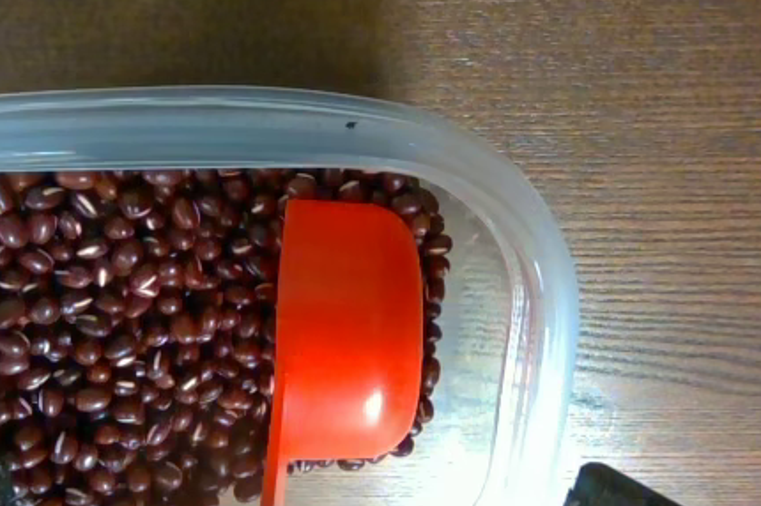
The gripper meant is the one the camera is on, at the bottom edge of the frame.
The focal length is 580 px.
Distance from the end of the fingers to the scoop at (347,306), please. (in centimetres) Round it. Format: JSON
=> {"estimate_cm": 4}
